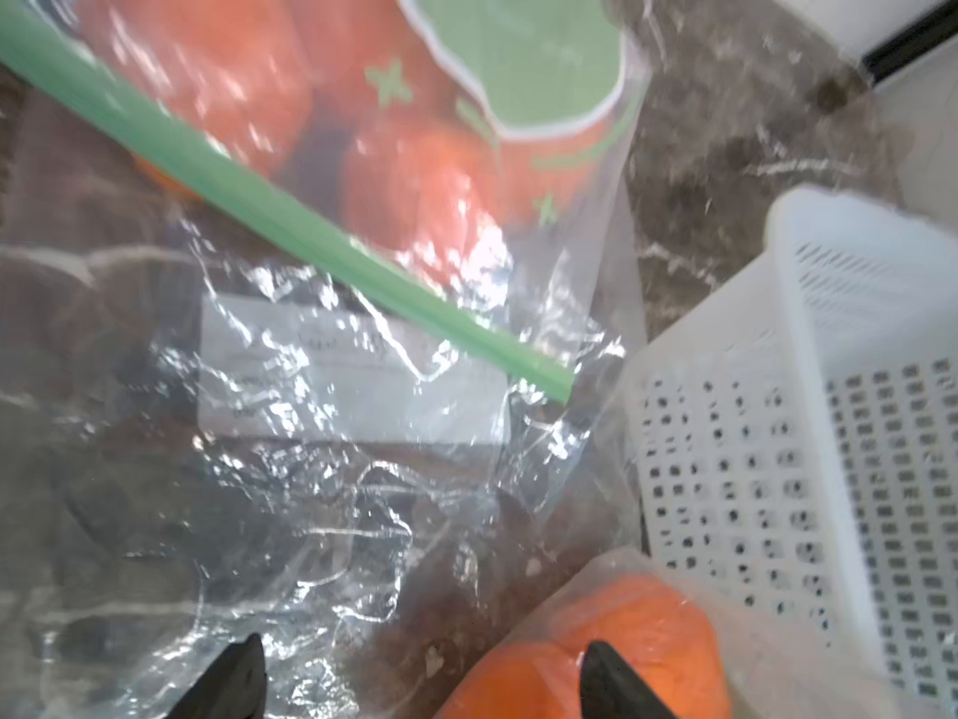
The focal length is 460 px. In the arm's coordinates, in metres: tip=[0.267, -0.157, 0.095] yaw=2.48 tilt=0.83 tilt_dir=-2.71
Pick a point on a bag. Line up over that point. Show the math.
Bag: at (246, 459)
Going straight down, the gripper lands at: (312, 607)
Gap right in the picture ≈ -0.027 m
Gap up in the picture ≈ 0.050 m
Picture right, in the arm's axes = (cos(yaw), sin(yaw)) = (cos(2.48), sin(2.48)) = (-0.789, 0.614)
Picture up, in the arm's axes = (-sin(yaw), cos(yaw)) = (-0.614, -0.789)
Move = gap right * picture right + gap up * picture up = -0.027 * (-0.789, 0.614) + 0.050 * (-0.614, -0.789) = (-0.009, -0.056) m
New position = tip + move = (0.267, -0.157) + (-0.009, -0.056) = (0.258, -0.213) m
Distance to move = sqrt((-0.009)^2 + (-0.056)^2) = 0.057 m
Lined up before the move (within 0.02 m)? 0.057 >= 0.02, so no
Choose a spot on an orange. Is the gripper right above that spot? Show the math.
Orange: at (210, 55)
Going straight down, the gripper lands at: (312, 607)
Gap right in the picture ≈ -0.052 m
Gap up in the picture ≈ 0.130 m
Picture right, in the arm's axes = (cos(yaw), sin(yaw)) = (cos(2.48), sin(2.48)) = (-0.789, 0.614)
Picture up, in the arm's axes = (-sin(yaw), cos(yaw)) = (-0.614, -0.789)
Move = gap right * picture right + gap up * picture up = -0.052 * (-0.789, 0.614) + 0.130 * (-0.614, -0.789) = (-0.039, -0.134) m
New position = tip + move = (0.267, -0.157) + (-0.039, -0.134) = (0.228, -0.291) m
Distance to move = sqrt((-0.039)^2 + (-0.134)^2) = 0.140 m
Lined up (within 0.02 m)? 0.140 >= 0.02, so no
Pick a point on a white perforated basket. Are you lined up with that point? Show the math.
White perforated basket: at (892, 459)
Going straight down, the gripper lands at: (312, 607)
Gap right in the picture ≈ 0.362 m
Gap up in the picture ≈ 0.065 m
Picture right, in the arm's axes = (cos(yaw), sin(yaw)) = (cos(2.48), sin(2.48)) = (-0.789, 0.614)
Picture up, in the arm's axes = (-sin(yaw), cos(yaw)) = (-0.614, -0.789)
Move = gap right * picture right + gap up * picture up = 0.362 * (-0.789, 0.614) + 0.065 * (-0.614, -0.789) = (-0.326, 0.171) m
New position = tip + move = (0.267, -0.157) + (-0.326, 0.171) = (-0.059, 0.014) m
Distance to move = sqrt((-0.326)^2 + 0.171^2) = 0.368 m
Lined up (within 0.02 m)? 0.368 >= 0.02, so no
